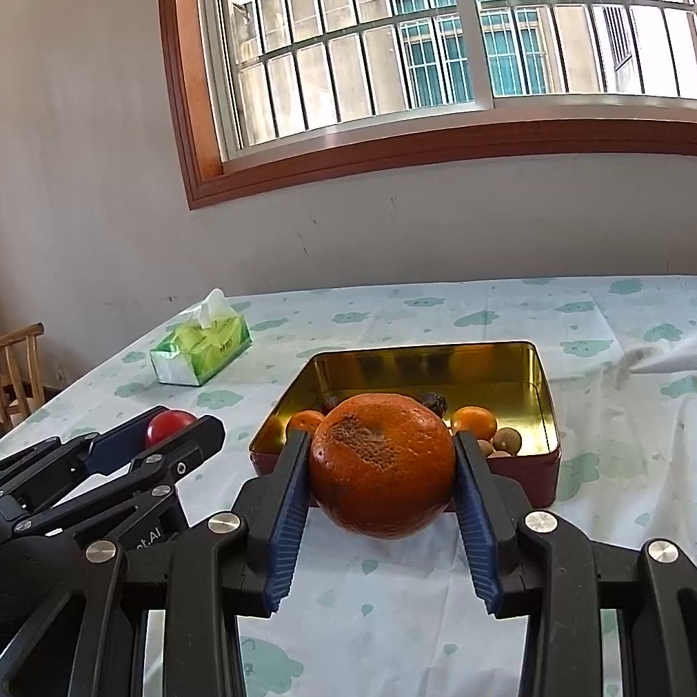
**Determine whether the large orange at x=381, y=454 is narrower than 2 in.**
yes

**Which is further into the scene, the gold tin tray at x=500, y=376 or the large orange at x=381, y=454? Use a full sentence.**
Comparing the gold tin tray at x=500, y=376 with the large orange at x=381, y=454, the object at greater depth is the gold tin tray.

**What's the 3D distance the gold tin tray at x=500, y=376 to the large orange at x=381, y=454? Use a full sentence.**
The distance from the gold tin tray at x=500, y=376 to the large orange at x=381, y=454 is 35.1 cm.

